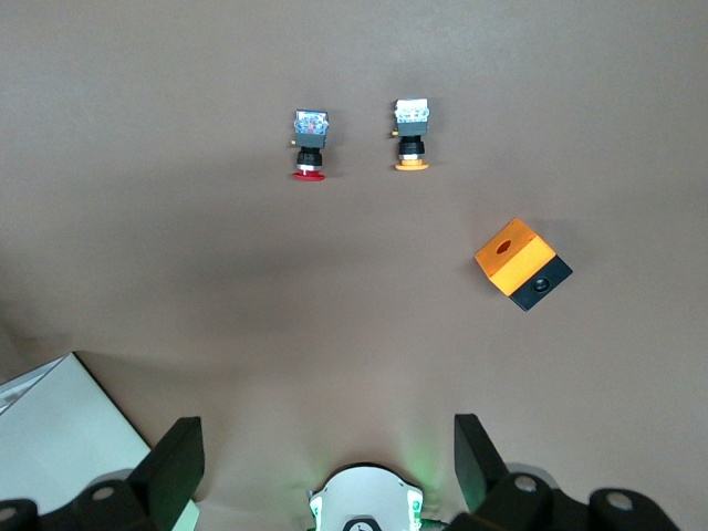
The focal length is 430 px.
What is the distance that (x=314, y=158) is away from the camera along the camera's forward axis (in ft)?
1.590

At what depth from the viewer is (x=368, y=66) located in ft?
1.546

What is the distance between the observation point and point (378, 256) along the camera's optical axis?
0.558 meters

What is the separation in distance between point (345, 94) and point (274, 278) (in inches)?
9.76

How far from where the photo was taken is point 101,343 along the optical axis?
61.5cm

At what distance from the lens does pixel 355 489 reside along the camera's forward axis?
0.664 meters

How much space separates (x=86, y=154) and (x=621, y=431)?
851mm

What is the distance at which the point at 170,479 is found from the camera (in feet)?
0.407

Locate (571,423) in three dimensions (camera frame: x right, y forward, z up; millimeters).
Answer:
(332, 657, -241)

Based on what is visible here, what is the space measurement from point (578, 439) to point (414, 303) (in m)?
0.361

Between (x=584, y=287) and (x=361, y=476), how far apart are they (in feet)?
1.447

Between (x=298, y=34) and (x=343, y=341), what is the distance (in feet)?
1.275

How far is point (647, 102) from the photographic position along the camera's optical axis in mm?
480

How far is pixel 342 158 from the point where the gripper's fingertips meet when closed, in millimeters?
395

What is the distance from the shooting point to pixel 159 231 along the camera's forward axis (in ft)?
1.807

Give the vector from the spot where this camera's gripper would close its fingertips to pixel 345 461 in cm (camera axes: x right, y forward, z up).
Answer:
(-0.7, 53.2, -25.8)

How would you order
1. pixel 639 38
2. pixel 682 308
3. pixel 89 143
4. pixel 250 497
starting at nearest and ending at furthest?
pixel 639 38 < pixel 89 143 < pixel 682 308 < pixel 250 497

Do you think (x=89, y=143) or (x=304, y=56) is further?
(x=89, y=143)

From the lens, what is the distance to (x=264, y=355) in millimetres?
619

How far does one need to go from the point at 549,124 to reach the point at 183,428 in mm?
500

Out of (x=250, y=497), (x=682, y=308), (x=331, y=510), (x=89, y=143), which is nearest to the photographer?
(x=89, y=143)

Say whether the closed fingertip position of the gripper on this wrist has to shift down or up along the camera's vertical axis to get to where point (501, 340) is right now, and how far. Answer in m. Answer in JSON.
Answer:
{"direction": "down", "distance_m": 0.043}

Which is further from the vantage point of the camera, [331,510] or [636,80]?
[331,510]

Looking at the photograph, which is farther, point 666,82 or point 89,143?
point 89,143

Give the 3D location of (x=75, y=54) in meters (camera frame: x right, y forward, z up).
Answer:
(-0.313, 0.472, 0.237)

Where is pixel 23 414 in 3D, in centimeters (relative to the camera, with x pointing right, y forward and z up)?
(-40.3, 51.3, -17.8)

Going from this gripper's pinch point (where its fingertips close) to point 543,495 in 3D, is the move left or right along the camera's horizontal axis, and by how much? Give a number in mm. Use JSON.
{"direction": "right", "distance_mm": 55}
